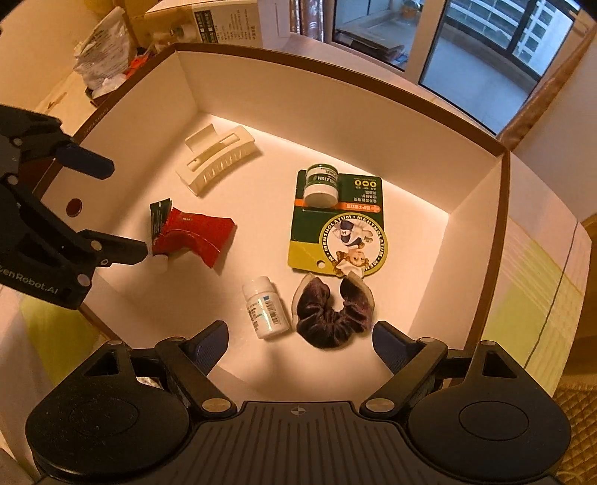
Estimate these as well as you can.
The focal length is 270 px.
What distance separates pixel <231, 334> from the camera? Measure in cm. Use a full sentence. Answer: From the viewpoint of this photo, pixel <231, 334> is 23.8 cm away.
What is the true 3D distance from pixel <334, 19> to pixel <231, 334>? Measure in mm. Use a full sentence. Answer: Pixel <231, 334> lies at a distance from pixel <334, 19> of about 1830 mm.
